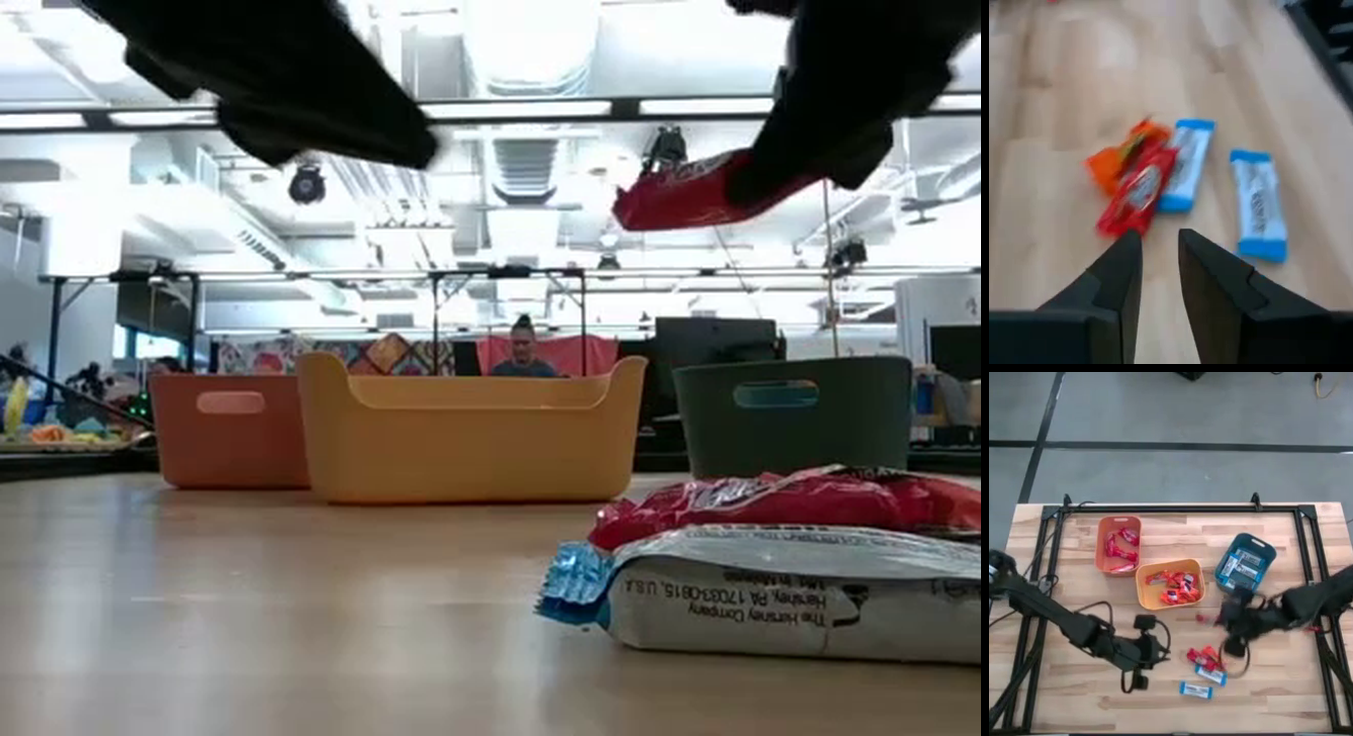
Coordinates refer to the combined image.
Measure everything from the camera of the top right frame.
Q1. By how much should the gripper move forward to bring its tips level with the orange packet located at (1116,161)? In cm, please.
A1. 15 cm

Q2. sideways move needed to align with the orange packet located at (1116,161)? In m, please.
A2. Left: 0.02 m

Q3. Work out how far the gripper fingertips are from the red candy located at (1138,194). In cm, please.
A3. 14 cm

